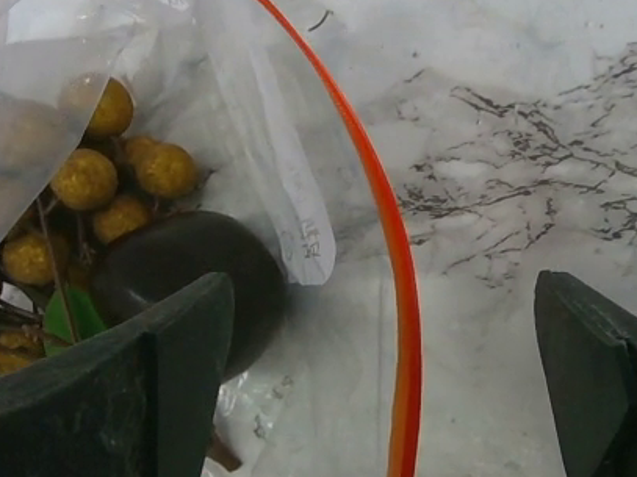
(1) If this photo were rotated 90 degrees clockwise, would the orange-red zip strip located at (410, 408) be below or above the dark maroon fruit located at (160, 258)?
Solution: below
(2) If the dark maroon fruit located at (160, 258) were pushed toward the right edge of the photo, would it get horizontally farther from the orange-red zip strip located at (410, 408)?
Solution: no
